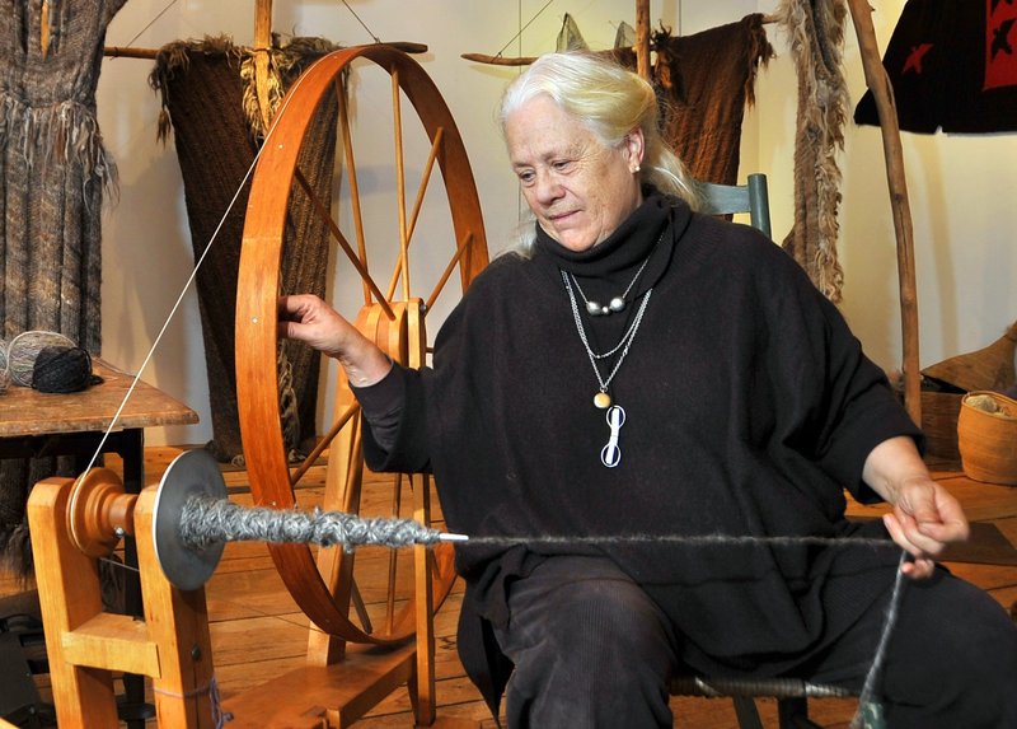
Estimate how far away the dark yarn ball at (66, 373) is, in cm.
203.3
